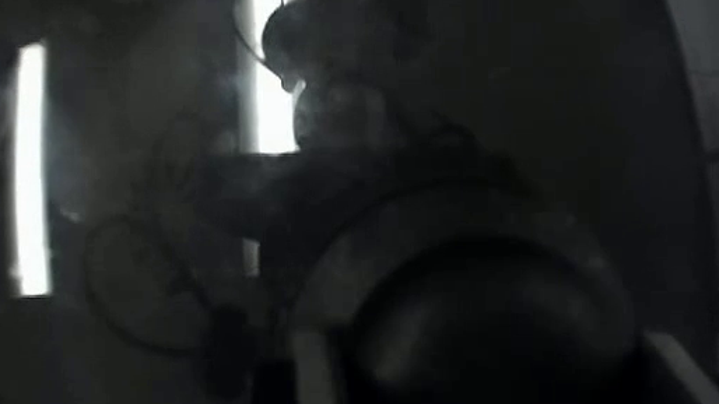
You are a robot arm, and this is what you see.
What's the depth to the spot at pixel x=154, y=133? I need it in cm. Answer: Approximately 19 cm.
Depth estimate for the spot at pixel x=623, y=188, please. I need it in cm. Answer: Its depth is about 21 cm.
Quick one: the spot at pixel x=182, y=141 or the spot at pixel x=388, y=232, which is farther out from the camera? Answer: The farther one is the spot at pixel x=182, y=141.
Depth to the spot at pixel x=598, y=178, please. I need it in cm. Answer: Looks like 20 cm.
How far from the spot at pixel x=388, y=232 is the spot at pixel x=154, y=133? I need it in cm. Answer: Close to 5 cm.
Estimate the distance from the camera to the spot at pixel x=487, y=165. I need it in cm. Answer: About 20 cm from the camera.
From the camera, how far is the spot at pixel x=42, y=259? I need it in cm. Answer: It's roughly 19 cm from the lens.
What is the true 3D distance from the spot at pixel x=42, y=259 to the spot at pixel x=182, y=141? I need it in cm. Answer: I'd say 3 cm.
